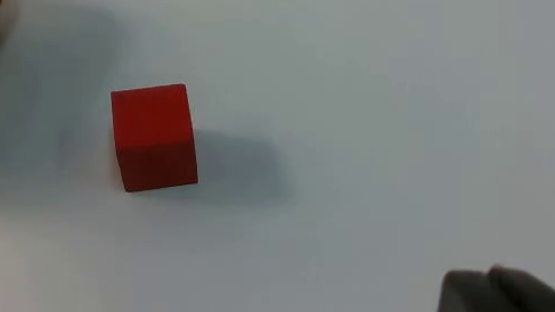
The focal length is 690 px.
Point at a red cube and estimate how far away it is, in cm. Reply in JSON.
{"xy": [152, 117], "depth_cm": 43.5}
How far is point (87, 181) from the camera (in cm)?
46.5
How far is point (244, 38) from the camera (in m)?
0.55
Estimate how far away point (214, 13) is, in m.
0.57
